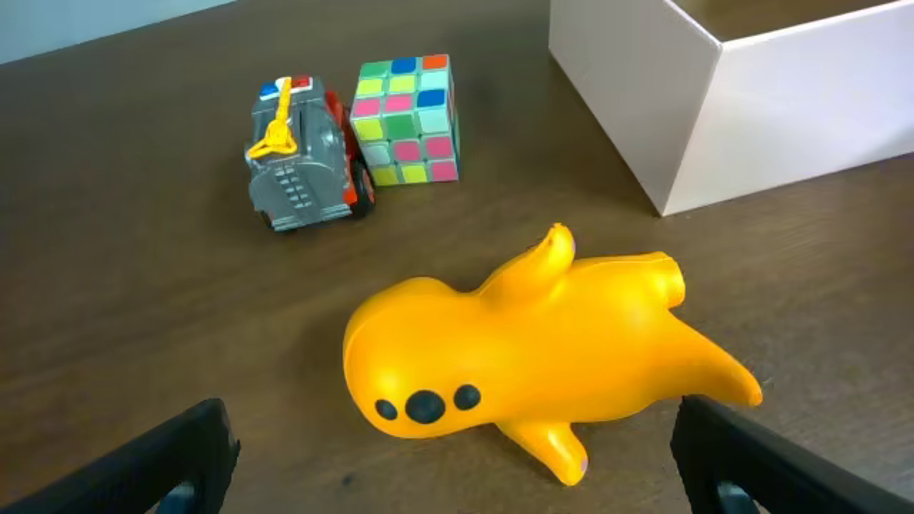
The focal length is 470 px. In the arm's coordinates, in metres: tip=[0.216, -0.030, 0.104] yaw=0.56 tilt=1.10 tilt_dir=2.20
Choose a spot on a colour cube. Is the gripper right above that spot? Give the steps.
Colour cube: at (404, 114)
Spot straight below the gripper: (491, 512)
Gap right in the picture ~ -0.038 m
Gap up in the picture ~ 0.188 m
Picture right, in the arm's axes = (cos(yaw), sin(yaw)) = (cos(0.56), sin(0.56)) = (0.847, 0.531)
Picture up, in the arm's axes = (-sin(yaw), cos(yaw)) = (-0.531, 0.847)
Move = gap right * picture right + gap up * picture up = -0.038 * (0.847, 0.531) + 0.188 * (-0.531, 0.847) = (-0.132, 0.139) m
Goal = tip + move = (0.216, -0.030) + (-0.132, 0.139) = (0.084, 0.109) m
Distance to move = sqrt((-0.132)**2 + 0.139**2) = 0.192 m
Lined up (within 0.02 m)? 0.192 >= 0.02, so no
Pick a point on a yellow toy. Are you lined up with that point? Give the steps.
Yellow toy: at (550, 350)
Spot straight below the gripper: (491, 512)
Gap right in the picture ~ 0.027 m
Gap up in the picture ~ 0.045 m
Picture right, in the arm's axes = (cos(yaw), sin(yaw)) = (cos(0.56), sin(0.56)) = (0.847, 0.531)
Picture up, in the arm's axes = (-sin(yaw), cos(yaw)) = (-0.531, 0.847)
Move = gap right * picture right + gap up * picture up = 0.027 * (0.847, 0.531) + 0.045 * (-0.531, 0.847) = (-0.001, 0.052) m
Goal = tip + move = (0.216, -0.030) + (-0.001, 0.052) = (0.215, 0.022) m
Distance to move = sqrt((-0.001)**2 + 0.052**2) = 0.052 m
Lined up (within 0.02 m)? 0.052 >= 0.02, so no
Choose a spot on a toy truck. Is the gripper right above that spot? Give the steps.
Toy truck: at (312, 186)
Spot straight below the gripper: (491, 512)
Gap right in the picture ~ -0.088 m
Gap up in the picture ~ 0.148 m
Picture right, in the arm's axes = (cos(yaw), sin(yaw)) = (cos(0.56), sin(0.56)) = (0.847, 0.531)
Picture up, in the arm's axes = (-sin(yaw), cos(yaw)) = (-0.531, 0.847)
Move = gap right * picture right + gap up * picture up = -0.088 * (0.847, 0.531) + 0.148 * (-0.531, 0.847) = (-0.153, 0.079) m
Goal = tip + move = (0.216, -0.030) + (-0.153, 0.079) = (0.063, 0.049) m
Distance to move = sqrt((-0.153)**2 + 0.079**2) = 0.172 m
Lined up (within 0.02 m)? 0.172 >= 0.02, so no
